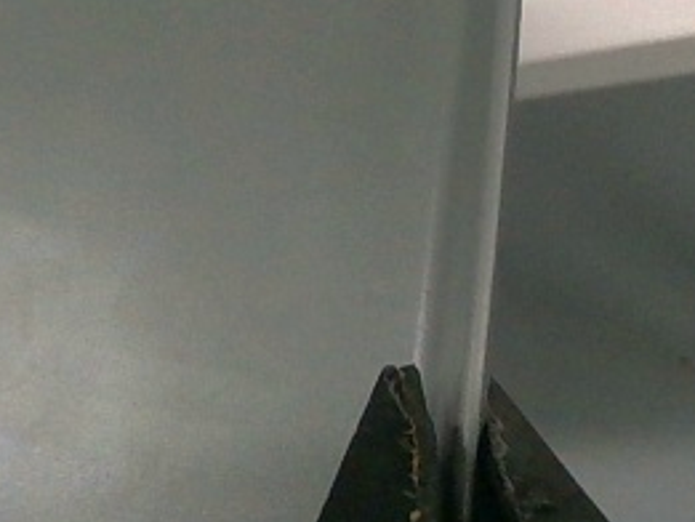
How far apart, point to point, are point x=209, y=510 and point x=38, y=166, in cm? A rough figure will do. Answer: 5 centimeters.
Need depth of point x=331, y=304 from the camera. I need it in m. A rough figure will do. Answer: 0.11 meters.
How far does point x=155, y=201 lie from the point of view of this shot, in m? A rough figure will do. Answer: 0.13 meters.
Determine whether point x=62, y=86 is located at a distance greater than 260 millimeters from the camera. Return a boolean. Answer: False
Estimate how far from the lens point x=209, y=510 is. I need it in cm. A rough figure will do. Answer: 11 centimeters.
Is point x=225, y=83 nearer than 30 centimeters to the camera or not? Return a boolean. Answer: True
